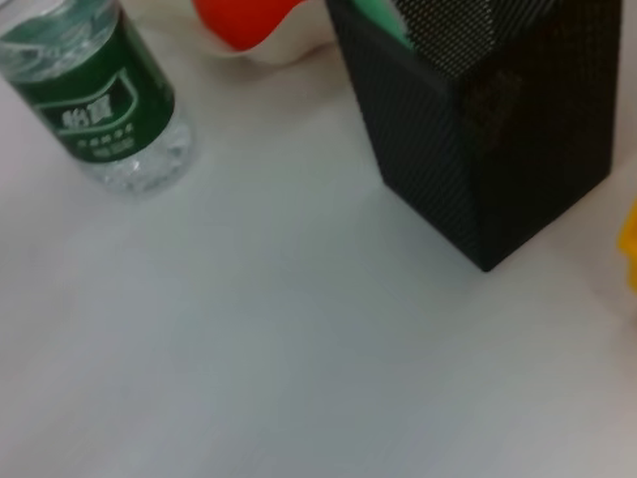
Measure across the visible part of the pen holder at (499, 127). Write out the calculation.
True size ≈ 9.6 cm
Edges: (367, 134), (612, 134)
Apparent size = 612 - 367 = 245 px
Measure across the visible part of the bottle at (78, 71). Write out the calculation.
True size ≈ 5.5 cm
Edges: (34, 110), (133, 25)
Apparent size = √((133 - 34)² + (110 - 25)²) = 130 px
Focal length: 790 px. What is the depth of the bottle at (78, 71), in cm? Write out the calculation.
Distance from the camera = focal length · true size / apparent size = 790 · 5.5 / 130 = 33.4 cm
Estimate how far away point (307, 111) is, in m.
0.393
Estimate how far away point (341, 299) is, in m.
0.336
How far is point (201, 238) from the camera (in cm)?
36.9
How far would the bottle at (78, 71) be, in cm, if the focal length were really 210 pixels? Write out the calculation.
Distance from the camera = focal length · true size / apparent size = 210 · 5.5 / 130 = 8.9 cm
